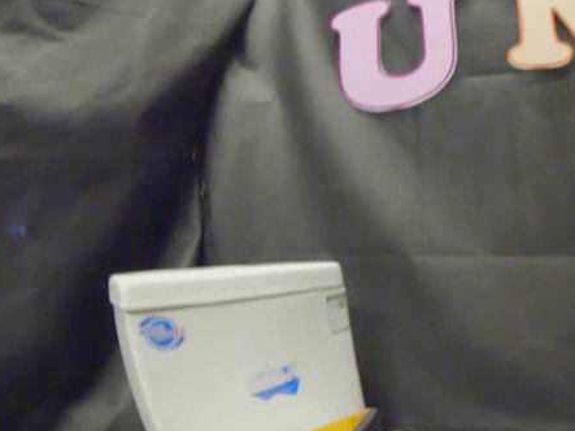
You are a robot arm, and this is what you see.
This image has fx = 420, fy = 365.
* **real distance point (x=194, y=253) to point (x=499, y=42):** 79.2 centimetres.
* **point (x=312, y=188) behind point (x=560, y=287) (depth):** 31.5 centimetres.
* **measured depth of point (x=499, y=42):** 65.2 centimetres.
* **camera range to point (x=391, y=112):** 80.4 centimetres.
